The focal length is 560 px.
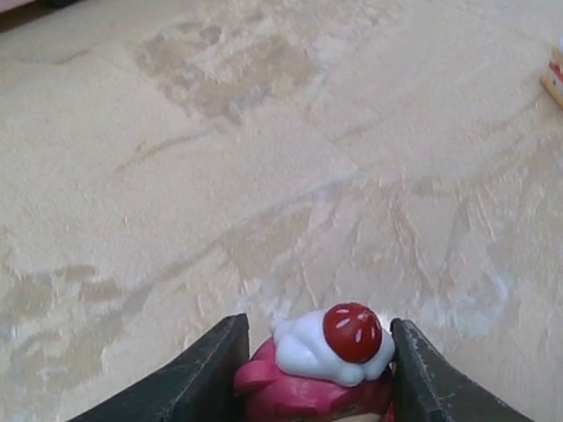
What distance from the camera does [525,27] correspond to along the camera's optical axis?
0.31 metres

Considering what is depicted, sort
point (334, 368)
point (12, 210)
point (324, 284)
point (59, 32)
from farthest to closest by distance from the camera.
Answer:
point (59, 32) → point (12, 210) → point (324, 284) → point (334, 368)

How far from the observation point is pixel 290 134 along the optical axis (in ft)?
0.86

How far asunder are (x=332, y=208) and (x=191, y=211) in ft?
0.19

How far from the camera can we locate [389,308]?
0.21 m

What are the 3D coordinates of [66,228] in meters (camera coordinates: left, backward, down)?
(0.086, -0.235, 0.008)

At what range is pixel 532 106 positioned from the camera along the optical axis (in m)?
0.27

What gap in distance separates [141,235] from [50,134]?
0.07 meters

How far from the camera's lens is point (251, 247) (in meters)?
0.23

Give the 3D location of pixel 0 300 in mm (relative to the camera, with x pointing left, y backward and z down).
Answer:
(103, -216, 33)

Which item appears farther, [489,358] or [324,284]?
[324,284]

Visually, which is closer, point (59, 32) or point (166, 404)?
point (166, 404)

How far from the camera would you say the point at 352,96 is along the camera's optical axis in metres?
0.28

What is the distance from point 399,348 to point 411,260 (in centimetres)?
10.2

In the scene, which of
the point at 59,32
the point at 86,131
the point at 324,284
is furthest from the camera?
the point at 59,32

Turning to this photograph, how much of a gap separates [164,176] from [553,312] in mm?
172

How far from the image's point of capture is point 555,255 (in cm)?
22.0

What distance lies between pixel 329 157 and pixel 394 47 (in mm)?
87

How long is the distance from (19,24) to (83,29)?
1.30 inches

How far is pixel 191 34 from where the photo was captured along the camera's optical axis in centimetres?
30.6

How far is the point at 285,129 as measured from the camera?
10.43 inches

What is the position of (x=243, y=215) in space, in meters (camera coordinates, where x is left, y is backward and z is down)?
(0.015, -0.236, 0.002)

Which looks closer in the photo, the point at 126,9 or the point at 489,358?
the point at 489,358
